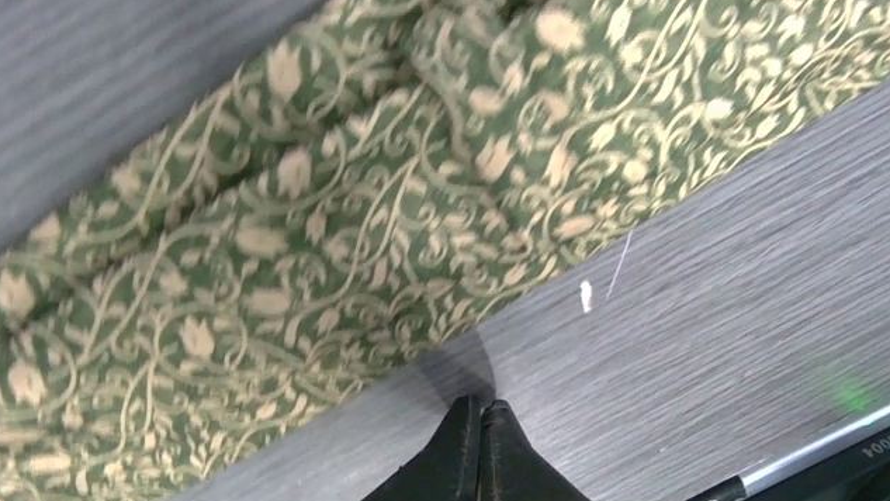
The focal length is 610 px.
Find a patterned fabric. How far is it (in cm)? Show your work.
Position in the image: (454, 134)
Edge pixels: (288, 36), (463, 330)
Span in the image = √((463 − 288)² + (330 − 36)²) = 342 px
Actual span ≈ 6.1 cm
Distance = focal length × actual span ÷ span in the image = 610 × 6.1 ÷ 342 = 10.9 cm
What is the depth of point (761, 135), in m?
0.119
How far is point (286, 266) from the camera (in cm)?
10.6
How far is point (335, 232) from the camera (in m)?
0.105
